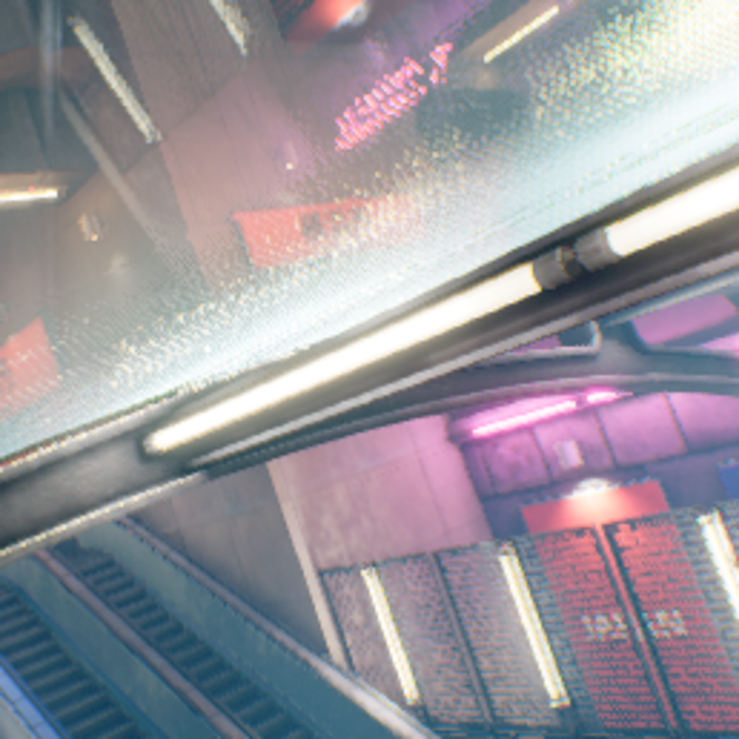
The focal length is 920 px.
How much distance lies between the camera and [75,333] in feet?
56.6

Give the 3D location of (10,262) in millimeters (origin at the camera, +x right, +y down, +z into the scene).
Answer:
(-7689, -2299, 18617)

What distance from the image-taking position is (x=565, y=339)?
6758 millimetres

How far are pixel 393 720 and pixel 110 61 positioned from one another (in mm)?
11033

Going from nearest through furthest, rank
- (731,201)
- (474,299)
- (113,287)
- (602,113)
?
(731,201), (474,299), (113,287), (602,113)

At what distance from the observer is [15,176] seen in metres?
14.4

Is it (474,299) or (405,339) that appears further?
(405,339)

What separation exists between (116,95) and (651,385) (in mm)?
10981

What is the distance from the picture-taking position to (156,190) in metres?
14.5

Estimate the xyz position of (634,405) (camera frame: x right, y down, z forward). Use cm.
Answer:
(386, 52, 1444)

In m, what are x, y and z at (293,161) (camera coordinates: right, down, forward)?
(-1.36, -3.56, 15.54)

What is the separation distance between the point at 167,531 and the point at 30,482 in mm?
13066

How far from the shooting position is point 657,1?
3399 cm

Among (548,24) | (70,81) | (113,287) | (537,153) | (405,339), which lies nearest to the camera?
(405,339)

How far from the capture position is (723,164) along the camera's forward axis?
7.68ft

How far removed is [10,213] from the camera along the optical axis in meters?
18.2

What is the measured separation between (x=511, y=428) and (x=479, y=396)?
10578 millimetres

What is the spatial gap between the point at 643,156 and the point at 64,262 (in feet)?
93.6

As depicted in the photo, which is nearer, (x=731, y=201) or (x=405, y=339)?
(x=731, y=201)

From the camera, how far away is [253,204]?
49.9 ft

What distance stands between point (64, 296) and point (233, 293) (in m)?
4.77

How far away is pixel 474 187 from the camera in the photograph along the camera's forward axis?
2464cm

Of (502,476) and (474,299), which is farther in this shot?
(502,476)
